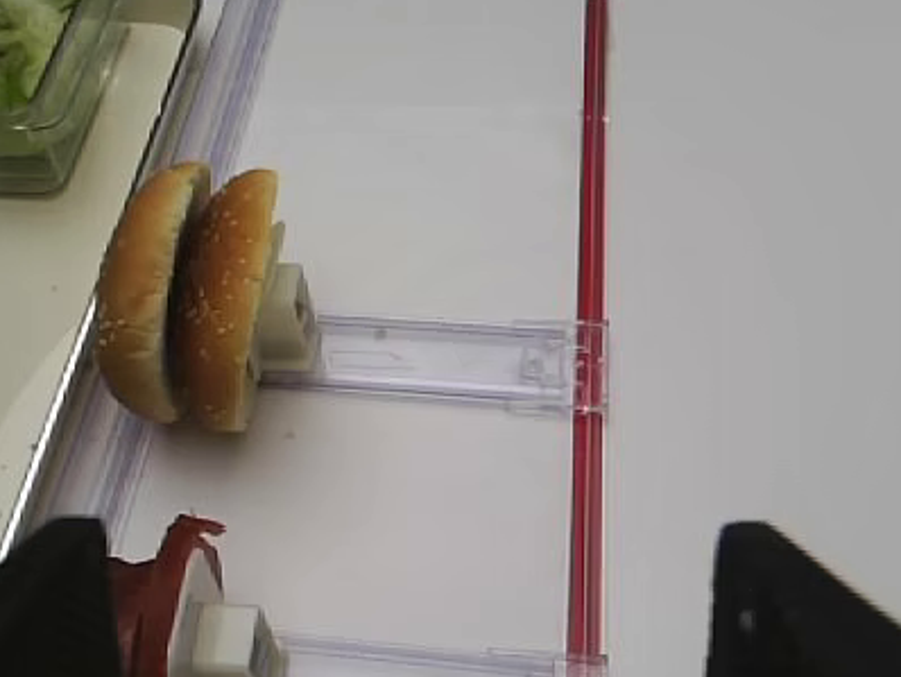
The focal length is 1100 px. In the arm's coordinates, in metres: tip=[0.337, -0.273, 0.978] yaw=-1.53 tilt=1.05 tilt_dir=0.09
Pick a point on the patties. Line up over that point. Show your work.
Patties: pixel (148, 660)
Where the gripper would land: below the image
Gap right in the image ≈ -0.082 m
Gap up in the image ≈ 0.057 m
Image right, in the arm's axes = (cos(yaw), sin(yaw)) = (cos(-1.53), sin(-1.53)) = (0.041, -0.999)
Image up, in the arm's axes = (-sin(yaw), cos(yaw)) = (0.999, 0.041)
Move = gap right × image right + gap up × image up = -0.082 × (0.041, -0.999) + 0.057 × (0.999, 0.041) = (0.054, 0.084) m
Goal = tip + move = (0.337, -0.273) + (0.054, 0.084) = (0.391, -0.189) m
Length of the move = √(0.054² + 0.084²) = 0.100 m
Already lined up (within 0.02 m)? 0.100 ≥ 0.02, so no
